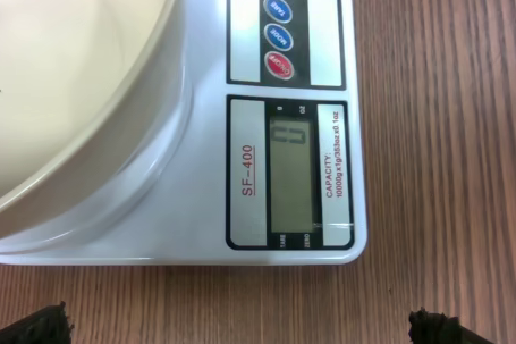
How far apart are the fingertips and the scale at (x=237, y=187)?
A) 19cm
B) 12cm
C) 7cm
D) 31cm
C
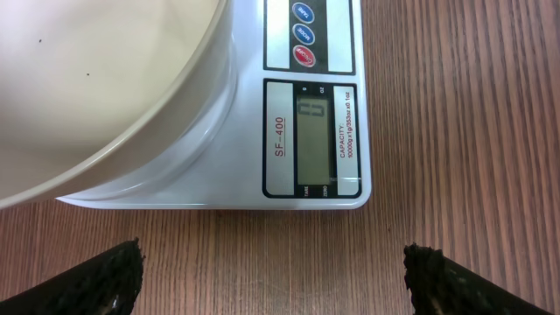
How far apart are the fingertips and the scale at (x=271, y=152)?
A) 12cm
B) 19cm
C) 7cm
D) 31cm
C
